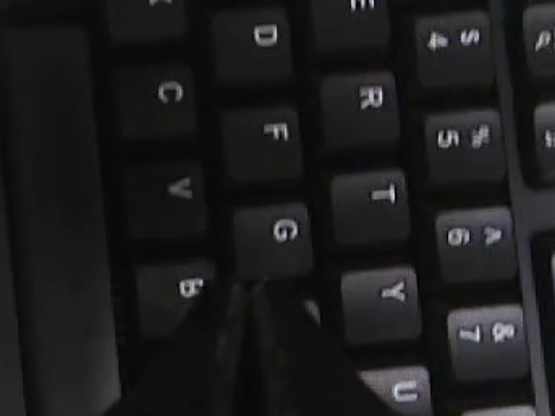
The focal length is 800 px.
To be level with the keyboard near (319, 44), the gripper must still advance 46 mm.
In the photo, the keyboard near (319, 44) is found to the right of the gripper.
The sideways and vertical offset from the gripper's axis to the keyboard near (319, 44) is 14 mm right and 41 mm up.
